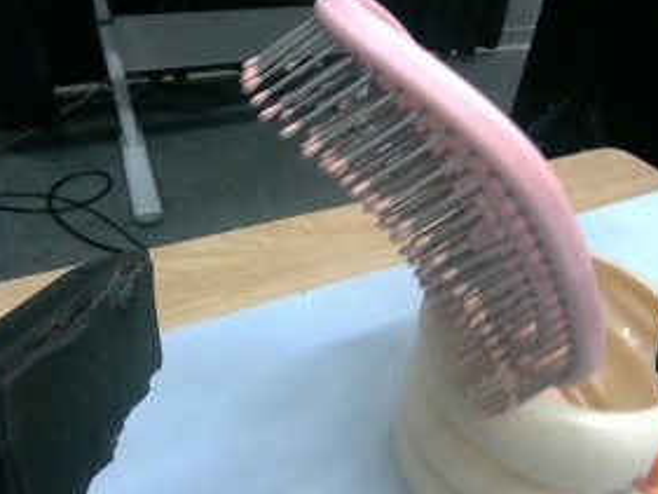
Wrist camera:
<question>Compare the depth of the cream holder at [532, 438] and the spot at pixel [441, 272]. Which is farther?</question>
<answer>The cream holder at [532, 438]</answer>
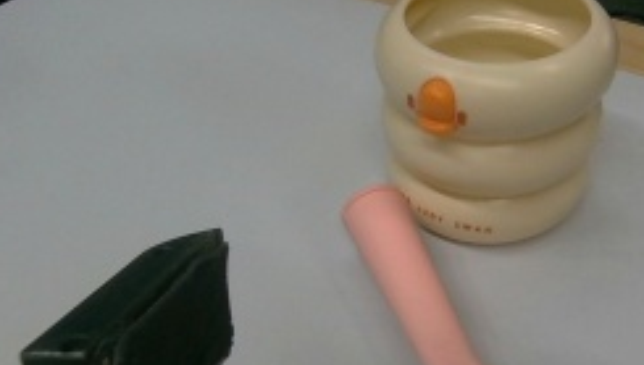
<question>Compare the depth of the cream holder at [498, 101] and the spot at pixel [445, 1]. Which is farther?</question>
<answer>The spot at pixel [445, 1]</answer>
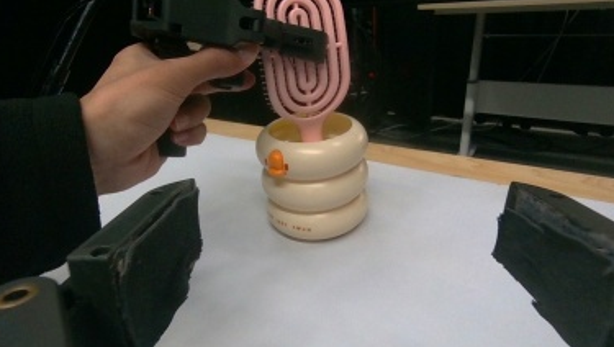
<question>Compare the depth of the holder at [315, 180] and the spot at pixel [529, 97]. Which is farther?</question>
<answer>The spot at pixel [529, 97]</answer>
